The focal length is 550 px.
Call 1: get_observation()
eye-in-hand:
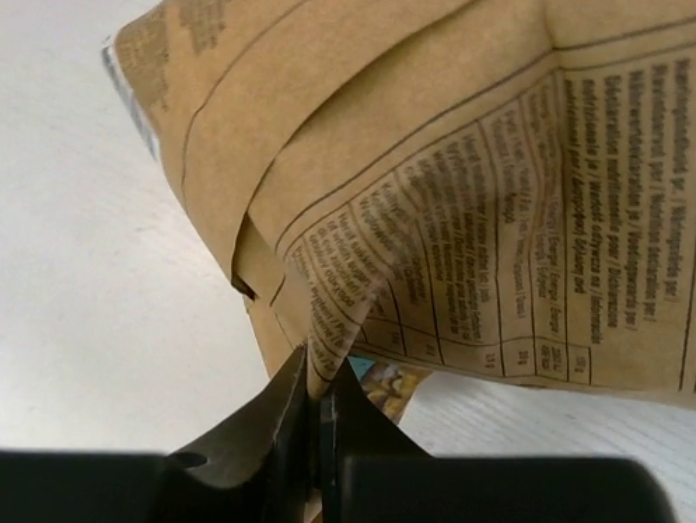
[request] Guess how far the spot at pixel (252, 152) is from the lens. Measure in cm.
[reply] 12.3 centimeters.
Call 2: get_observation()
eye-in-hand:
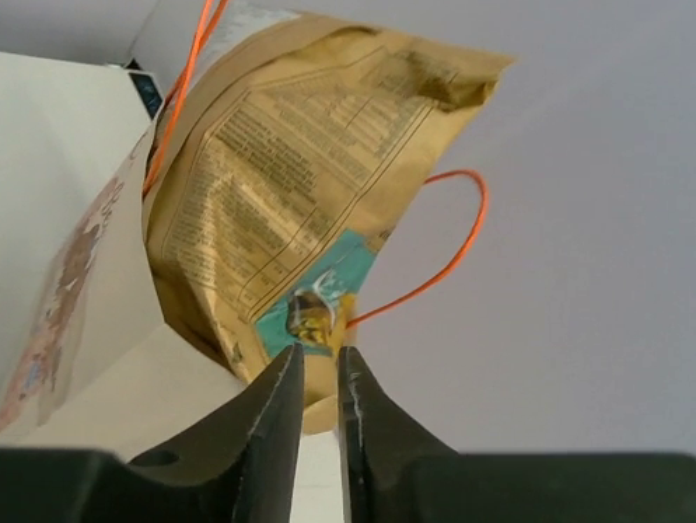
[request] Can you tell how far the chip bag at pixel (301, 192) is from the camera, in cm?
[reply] 25.4 centimeters.
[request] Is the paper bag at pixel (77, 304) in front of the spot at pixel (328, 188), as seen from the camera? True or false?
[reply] False.
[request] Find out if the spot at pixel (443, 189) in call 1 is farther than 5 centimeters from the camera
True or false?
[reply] True.
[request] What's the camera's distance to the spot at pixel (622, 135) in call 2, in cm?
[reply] 43.1 centimeters.
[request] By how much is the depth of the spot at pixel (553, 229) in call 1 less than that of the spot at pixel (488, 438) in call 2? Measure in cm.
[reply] 40.9 centimeters.
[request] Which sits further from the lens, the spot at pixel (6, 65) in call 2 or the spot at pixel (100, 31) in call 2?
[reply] The spot at pixel (100, 31) in call 2.
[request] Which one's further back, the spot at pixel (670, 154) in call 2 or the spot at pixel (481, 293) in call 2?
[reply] The spot at pixel (481, 293) in call 2.
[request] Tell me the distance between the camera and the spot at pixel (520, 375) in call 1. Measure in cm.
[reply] 15.0 centimeters.
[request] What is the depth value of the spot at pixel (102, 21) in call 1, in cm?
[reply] 26.6 centimeters.
